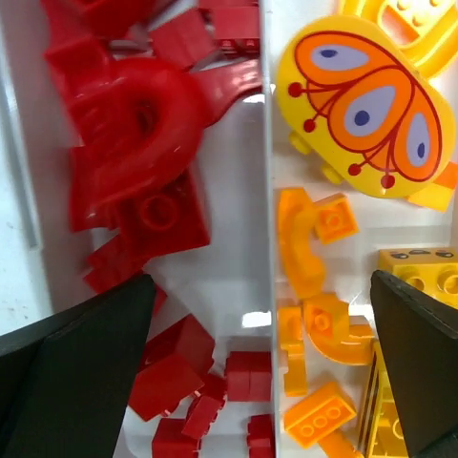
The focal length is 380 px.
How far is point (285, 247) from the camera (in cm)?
15.2
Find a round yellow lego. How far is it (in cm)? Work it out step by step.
Pixel: (356, 102)
Edge pixels: (295, 38), (427, 184)
Apparent size = sqrt((427 - 295)^2 + (184 - 38)^2) = 197 px
Physical size: about 6.2 cm
Depth = focal length * physical size / apparent size = 380 * 6.2 / 197 = 12.0 cm
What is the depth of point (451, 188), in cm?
14.3
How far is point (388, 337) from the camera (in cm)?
12.6
